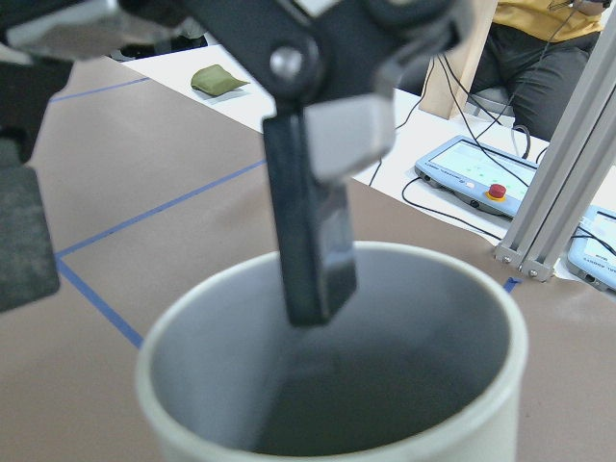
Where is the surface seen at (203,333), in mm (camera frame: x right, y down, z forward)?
(-29, 29, 124)

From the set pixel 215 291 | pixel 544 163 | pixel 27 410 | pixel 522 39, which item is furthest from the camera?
pixel 522 39

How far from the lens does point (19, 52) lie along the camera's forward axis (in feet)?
0.311

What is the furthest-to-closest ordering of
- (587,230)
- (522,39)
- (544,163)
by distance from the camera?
(522,39) > (587,230) > (544,163)

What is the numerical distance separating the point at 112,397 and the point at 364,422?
0.296 metres

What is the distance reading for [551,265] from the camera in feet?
1.713

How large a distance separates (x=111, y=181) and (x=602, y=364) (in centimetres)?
63.2

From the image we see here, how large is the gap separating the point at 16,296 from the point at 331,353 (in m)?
0.091

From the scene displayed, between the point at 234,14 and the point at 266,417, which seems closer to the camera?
the point at 234,14

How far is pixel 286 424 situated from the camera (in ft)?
0.494

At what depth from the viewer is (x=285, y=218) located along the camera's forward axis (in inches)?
4.07

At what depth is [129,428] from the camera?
13.79 inches

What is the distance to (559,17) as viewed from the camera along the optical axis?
1.319 m

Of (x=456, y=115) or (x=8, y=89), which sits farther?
(x=456, y=115)

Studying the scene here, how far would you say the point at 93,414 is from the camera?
35.7 cm

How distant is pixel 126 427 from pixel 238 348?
0.907 ft

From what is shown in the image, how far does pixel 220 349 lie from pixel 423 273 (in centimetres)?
6.3

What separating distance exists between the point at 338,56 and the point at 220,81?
1158 mm

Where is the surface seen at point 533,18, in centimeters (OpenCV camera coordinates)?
(68.5, -64.4, 135.4)

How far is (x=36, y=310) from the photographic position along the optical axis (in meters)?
0.433

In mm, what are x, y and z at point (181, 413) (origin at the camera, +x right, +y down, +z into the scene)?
(-32, 46, 111)

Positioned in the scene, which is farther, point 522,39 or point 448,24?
point 522,39

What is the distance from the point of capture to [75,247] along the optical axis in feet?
1.674
